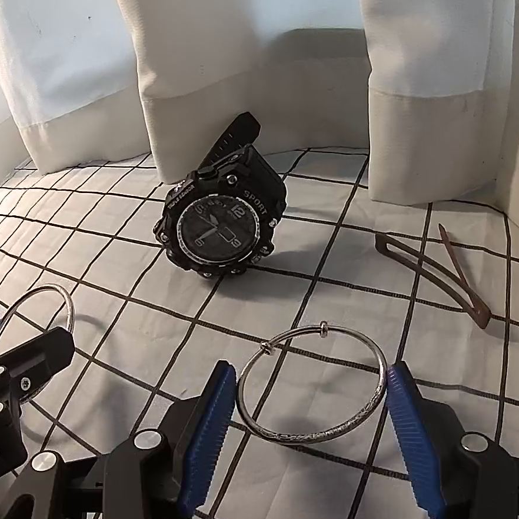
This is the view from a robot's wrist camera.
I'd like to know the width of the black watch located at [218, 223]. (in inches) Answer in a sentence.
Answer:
In reality, the black watch located at [218, 223] is 2.5 in wide.
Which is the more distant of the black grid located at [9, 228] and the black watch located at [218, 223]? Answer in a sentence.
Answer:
Depth comparison of the black grid located at [9, 228] and the black watch located at [218, 223]: the farther is the black grid.
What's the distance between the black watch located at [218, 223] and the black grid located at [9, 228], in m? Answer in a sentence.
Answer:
Measured point to point, the black watch located at [218, 223] and the black grid located at [9, 228] are 0.261 m apart.
